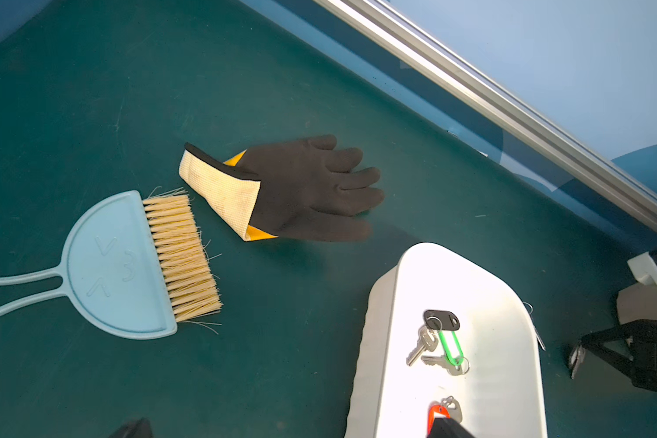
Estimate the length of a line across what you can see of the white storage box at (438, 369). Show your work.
Real size ≈ 16.3 cm
Endpoints: (356, 370), (539, 369)
Size in pixels = √((539 - 356)² + (370 - 369)²) = 183 px
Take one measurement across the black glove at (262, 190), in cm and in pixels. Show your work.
Real size ≈ 18.0 cm
Endpoints: (199, 193), (370, 186)
Size in pixels = √((370 - 199)² + (193 - 186)²) = 171 px
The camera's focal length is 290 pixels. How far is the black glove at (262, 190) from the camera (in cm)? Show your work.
Distance from the camera = focal length · real size / size in pixels = 290 · 18.0 / 171 = 30.5 cm
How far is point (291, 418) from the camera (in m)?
0.238
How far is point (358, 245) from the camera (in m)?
0.318
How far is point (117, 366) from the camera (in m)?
0.209
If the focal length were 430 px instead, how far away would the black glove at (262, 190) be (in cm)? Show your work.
Distance from the camera = focal length · real size / size in pixels = 430 · 18.0 / 171 = 45.3 cm
